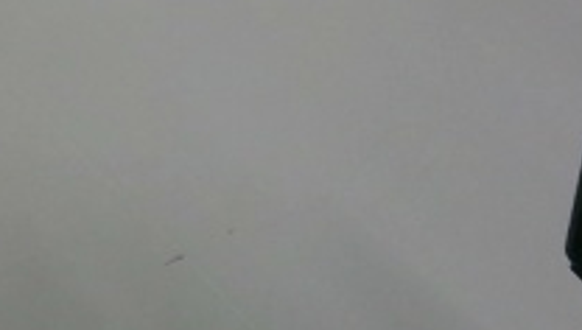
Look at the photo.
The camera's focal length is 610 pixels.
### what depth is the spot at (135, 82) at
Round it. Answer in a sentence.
The range from the camera to the spot at (135, 82) is 8 in.

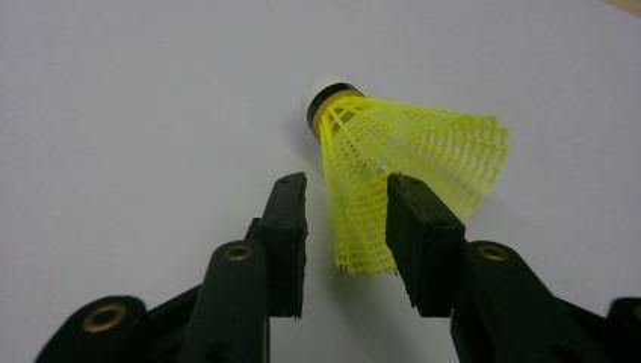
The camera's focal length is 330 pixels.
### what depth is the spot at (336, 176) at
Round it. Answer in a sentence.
The range from the camera to the spot at (336, 176) is 5 in.

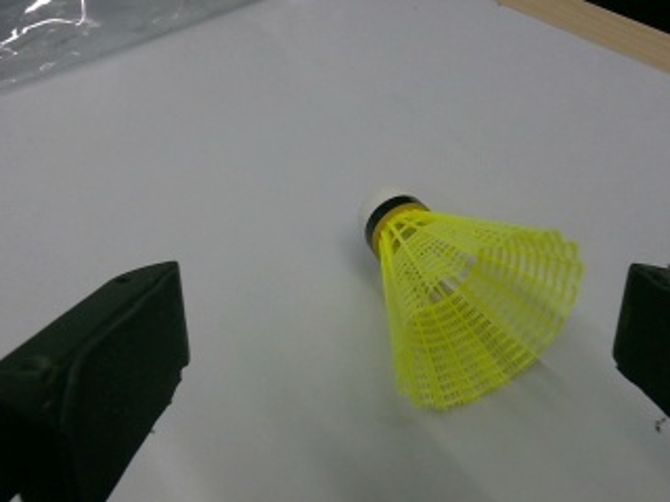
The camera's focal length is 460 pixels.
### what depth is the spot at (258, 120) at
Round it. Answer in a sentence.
The range from the camera to the spot at (258, 120) is 10 in.

